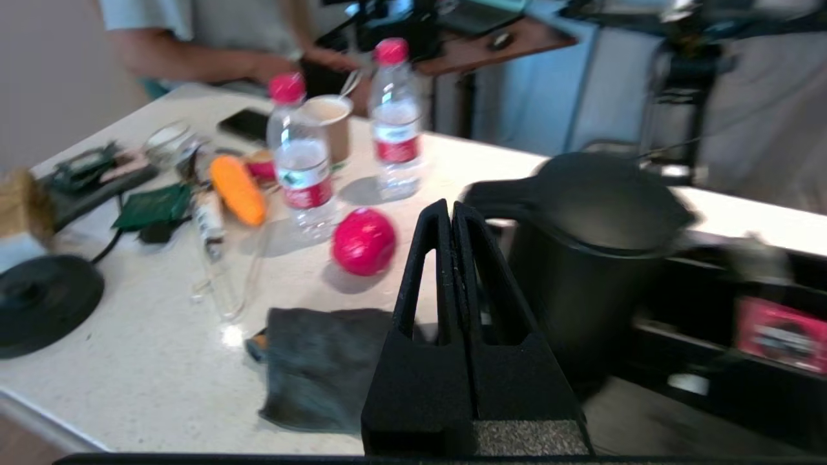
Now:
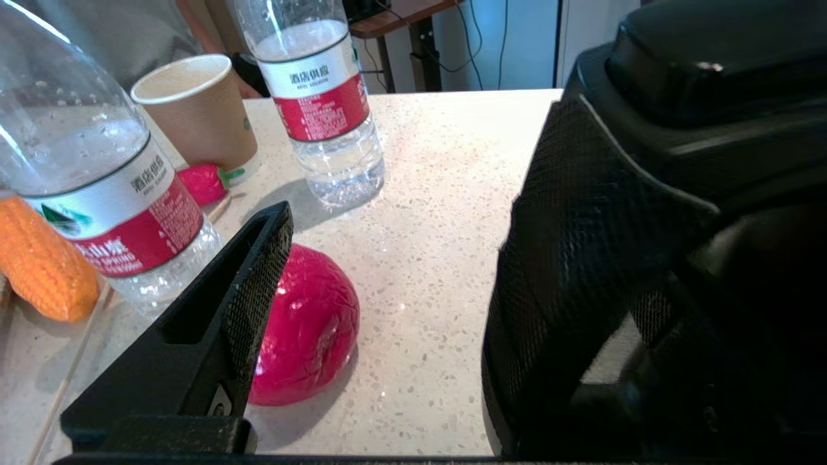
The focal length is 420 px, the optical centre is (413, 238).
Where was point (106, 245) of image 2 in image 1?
[299, 194]
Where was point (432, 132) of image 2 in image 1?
[451, 165]
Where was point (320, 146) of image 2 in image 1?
[392, 165]
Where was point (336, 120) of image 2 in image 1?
[403, 155]
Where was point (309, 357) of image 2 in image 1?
[376, 255]
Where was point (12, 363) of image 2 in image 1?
[225, 238]
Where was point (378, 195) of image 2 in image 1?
[413, 196]
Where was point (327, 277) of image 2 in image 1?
[388, 227]
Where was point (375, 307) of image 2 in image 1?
[402, 249]
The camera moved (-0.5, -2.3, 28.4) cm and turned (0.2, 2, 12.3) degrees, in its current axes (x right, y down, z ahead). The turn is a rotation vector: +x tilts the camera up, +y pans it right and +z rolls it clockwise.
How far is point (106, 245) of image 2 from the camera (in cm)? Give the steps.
Same point in image 1: (299, 194)
Lens distortion: small
Corrected for the turn = (299, 194) rotated by (-0.2, -2, -12.3) degrees = (277, 222)
Disparity in x = 277 - 106 = 171 px
Pixels from centre = 277 - 413 = -136 px
Depth = (focal length * move right - pixels from centre * move ahead) / disparity = (420 * (-0.5) - (-136) * 28.4) / 171 = (-210 - (-3862.4)) / 171 = 3652.4 / 171 = 21.4 cm
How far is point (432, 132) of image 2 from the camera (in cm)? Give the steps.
Same point in image 1: (451, 165)
Lens distortion: small
Corrected for the turn = (451, 165) rotated by (-0.2, -2, -12.3) degrees = (420, 162)
Disparity in y = 162 - 132 = 30 px
Pixels from centre = 162 - 238 = -76 px
Depth = (focal length * move down - pixels from centre * move ahead) / disparity = (420 * (-2.3) - (-76) * 28.4) / 30 = (-966 - (-2158.4)) / 30 = 1192.4 / 30 = 39.7 cm
